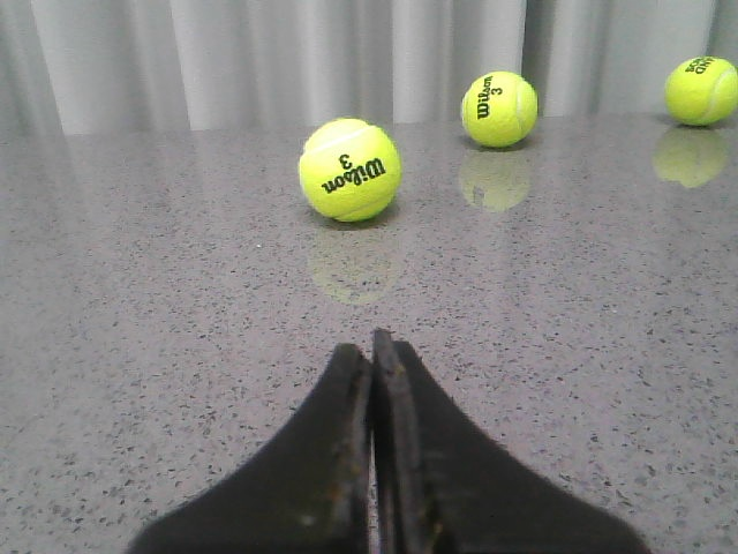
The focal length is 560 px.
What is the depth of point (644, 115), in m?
0.623
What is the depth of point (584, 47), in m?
0.631
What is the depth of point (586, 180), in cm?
44.4
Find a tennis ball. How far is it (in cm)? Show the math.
Position in the image: (349, 161)
Endpoints: (349, 119), (349, 221)
Apparent size = 221 − 119 = 102 px
Physical size ≈ 6.6 cm
Distance from the camera = focal length × physical size ÷ apparent size = 560 × 6.6 ÷ 102 = 36.2 cm
